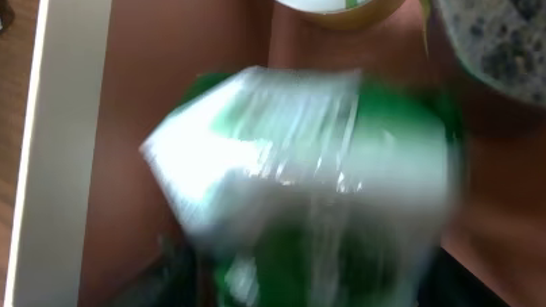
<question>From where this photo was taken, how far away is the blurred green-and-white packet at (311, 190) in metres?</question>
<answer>About 0.07 meters.</answer>
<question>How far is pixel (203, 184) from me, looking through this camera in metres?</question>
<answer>About 0.08 meters.</answer>
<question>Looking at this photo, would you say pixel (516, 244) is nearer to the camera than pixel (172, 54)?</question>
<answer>Nope.</answer>
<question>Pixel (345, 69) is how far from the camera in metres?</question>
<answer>About 0.14 meters.</answer>
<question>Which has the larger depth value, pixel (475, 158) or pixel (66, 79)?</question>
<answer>Pixel (475, 158).</answer>
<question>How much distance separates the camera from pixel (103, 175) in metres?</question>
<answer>About 0.09 meters.</answer>
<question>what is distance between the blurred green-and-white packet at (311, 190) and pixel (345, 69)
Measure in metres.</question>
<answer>About 0.08 meters.</answer>
